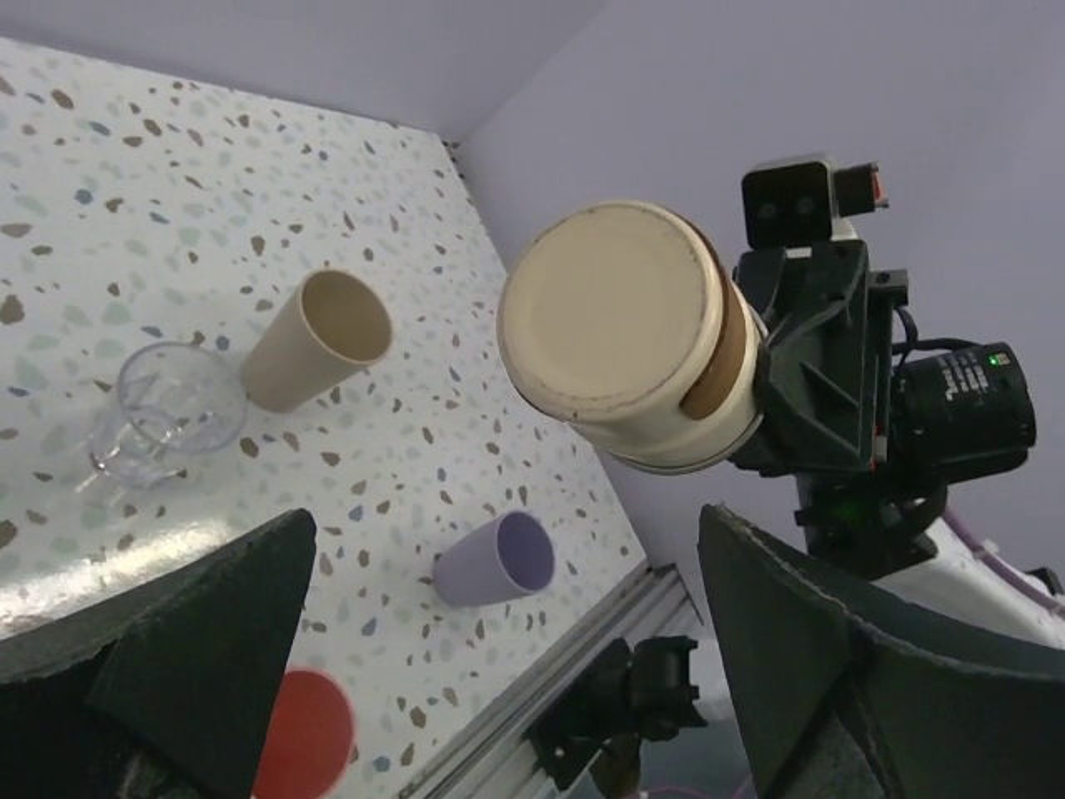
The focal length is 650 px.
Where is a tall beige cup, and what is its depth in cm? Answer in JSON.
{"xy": [290, 357], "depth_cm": 51.1}
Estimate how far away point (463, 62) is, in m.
0.859
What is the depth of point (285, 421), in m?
0.585
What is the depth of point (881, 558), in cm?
37.5
